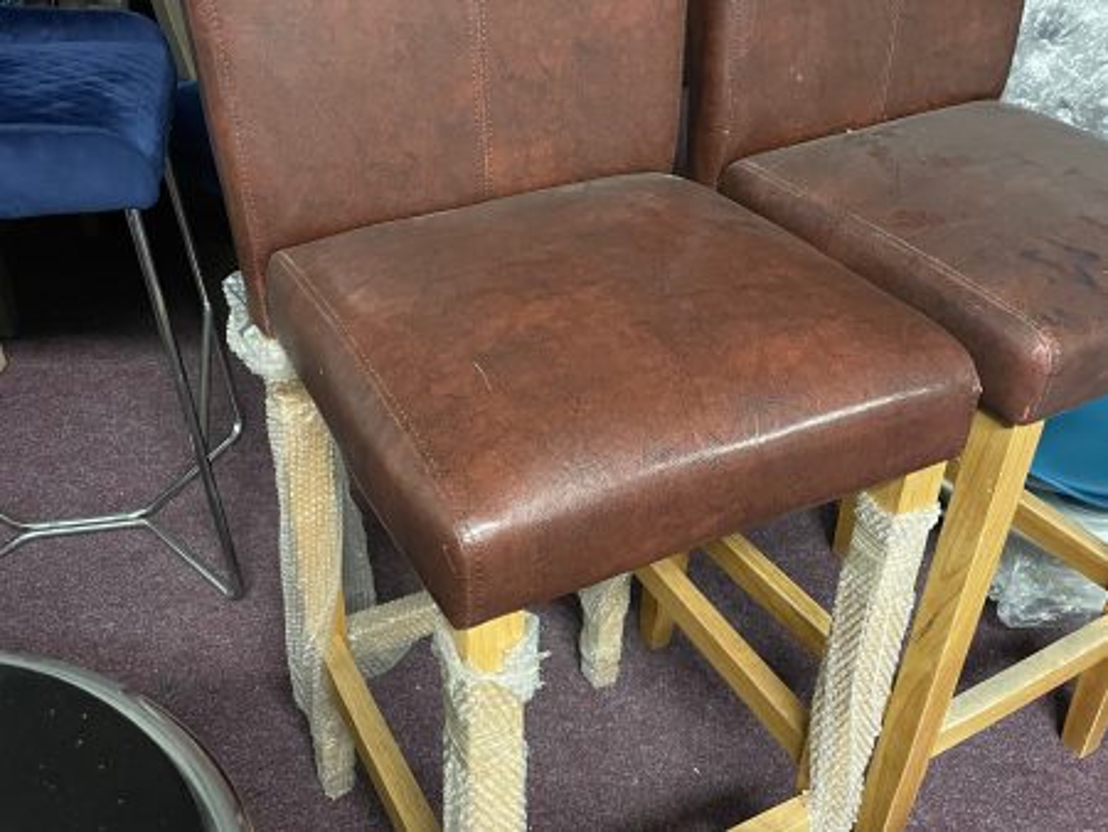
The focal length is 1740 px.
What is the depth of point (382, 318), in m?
1.199
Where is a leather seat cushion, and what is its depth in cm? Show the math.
Location: (602, 382)
Opposite edges: (301, 377), (976, 382)
Apparent size = √((976 - 301)² + (382 - 377)²) = 675 px
Physical size ≈ 45.7 cm
Distance = focal length · physical size / apparent size = 1740 · 45.7 / 675 = 117.8 cm
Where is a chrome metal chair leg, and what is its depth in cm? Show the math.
Location: (185, 407)
Opposite edges: (171, 176), (225, 594)
Apparent size = √((225 - 171)² + (594 - 176)²) = 421 px
Physical size ≈ 42.2 cm
Distance = focal length · physical size / apparent size = 1740 · 42.2 / 421 = 174.4 cm
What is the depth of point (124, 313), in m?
2.311
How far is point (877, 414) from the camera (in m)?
1.188
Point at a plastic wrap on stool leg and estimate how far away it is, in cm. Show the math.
Location: (304, 537)
Opposite edges: (235, 276), (343, 793)
Apparent size = √((343 - 235)² + (793 - 276)²) = 528 px
Physical size ≈ 42.8 cm
Distance = focal length · physical size / apparent size = 1740 · 42.8 / 528 = 141.0 cm
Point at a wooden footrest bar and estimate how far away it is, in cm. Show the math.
Location: (730, 656)
Opposite edges: (651, 564), (803, 742)
Apparent size = √((803 - 651)² + (742 - 564)²) = 234 px
Physical size ≈ 19.9 cm
Distance = focal length · physical size / apparent size = 1740 · 19.9 / 234 = 148.0 cm
